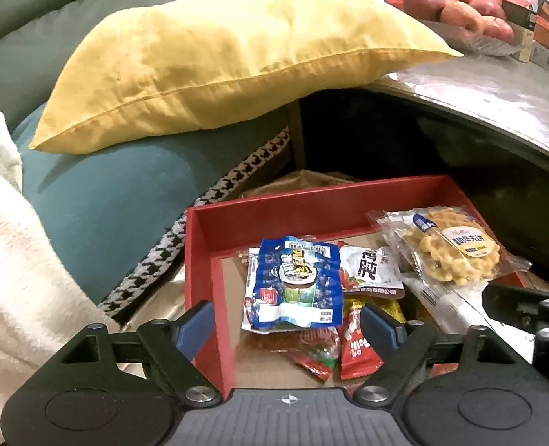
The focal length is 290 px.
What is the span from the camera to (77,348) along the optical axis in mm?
72

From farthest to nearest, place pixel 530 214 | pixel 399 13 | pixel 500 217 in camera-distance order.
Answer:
pixel 500 217 → pixel 530 214 → pixel 399 13

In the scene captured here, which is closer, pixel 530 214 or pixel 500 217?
pixel 530 214

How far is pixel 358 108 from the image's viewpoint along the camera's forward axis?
30.1cm

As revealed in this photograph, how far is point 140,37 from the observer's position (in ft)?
0.669

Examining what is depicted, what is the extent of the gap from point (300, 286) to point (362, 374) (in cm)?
8.9

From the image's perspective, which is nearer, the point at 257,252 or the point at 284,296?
the point at 284,296

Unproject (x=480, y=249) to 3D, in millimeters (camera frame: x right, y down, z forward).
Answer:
(160, 18, 187)

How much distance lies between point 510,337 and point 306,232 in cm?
22.4

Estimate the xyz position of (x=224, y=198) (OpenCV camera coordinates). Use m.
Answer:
(-0.054, -0.027, 0.318)

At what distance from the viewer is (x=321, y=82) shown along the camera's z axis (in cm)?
22.1

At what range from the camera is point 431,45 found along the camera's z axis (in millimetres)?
197

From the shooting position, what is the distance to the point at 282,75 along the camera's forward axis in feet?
0.692

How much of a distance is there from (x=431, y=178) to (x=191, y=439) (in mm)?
319

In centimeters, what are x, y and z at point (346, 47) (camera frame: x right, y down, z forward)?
(5.7, -14.4, 20.3)

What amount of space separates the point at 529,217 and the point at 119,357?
37.3cm

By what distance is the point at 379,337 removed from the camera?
4.28 inches

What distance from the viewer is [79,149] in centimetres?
22.3

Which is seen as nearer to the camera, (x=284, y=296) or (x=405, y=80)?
(x=284, y=296)

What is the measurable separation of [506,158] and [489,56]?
30.8 cm

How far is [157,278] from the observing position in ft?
0.869

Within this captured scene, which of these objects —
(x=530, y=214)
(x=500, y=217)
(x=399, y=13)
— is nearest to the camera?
(x=399, y=13)

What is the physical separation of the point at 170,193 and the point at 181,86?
0.097 meters
